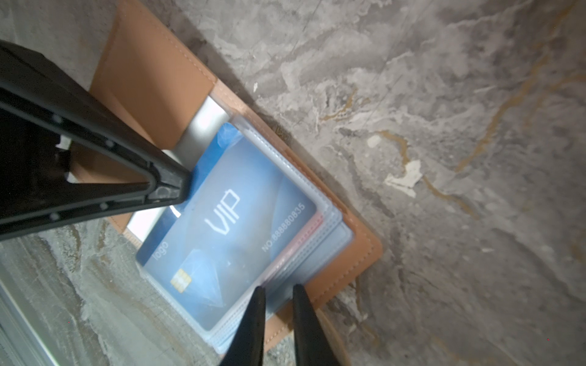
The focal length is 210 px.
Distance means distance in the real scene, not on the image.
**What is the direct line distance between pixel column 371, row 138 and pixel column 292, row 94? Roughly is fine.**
4 cm

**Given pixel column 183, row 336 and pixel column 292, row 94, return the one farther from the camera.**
pixel column 183, row 336

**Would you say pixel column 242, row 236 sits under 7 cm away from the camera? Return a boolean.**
false

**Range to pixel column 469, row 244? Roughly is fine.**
8 cm

